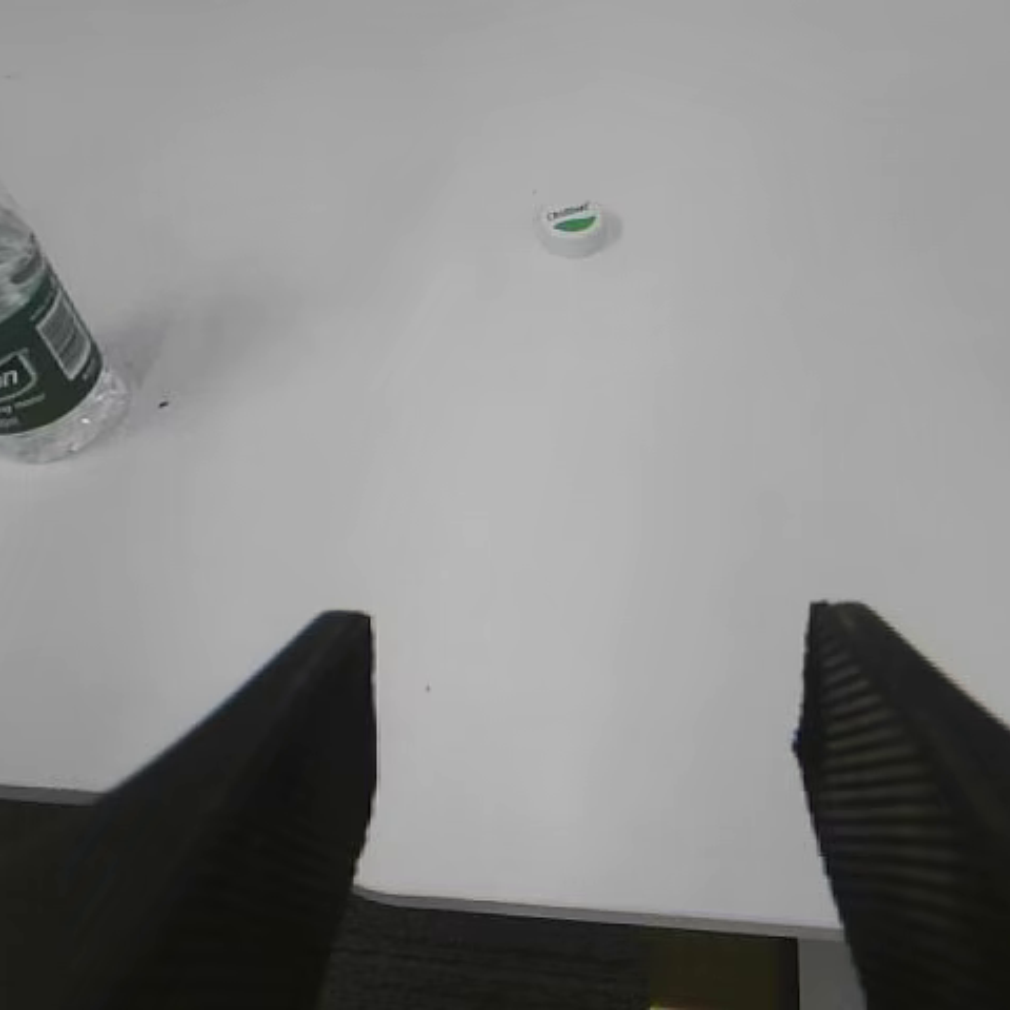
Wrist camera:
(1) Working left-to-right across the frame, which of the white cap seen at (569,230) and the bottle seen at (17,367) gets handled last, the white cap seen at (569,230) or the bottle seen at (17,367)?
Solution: The white cap
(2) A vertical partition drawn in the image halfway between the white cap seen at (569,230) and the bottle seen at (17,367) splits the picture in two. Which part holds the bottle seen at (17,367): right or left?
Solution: Left
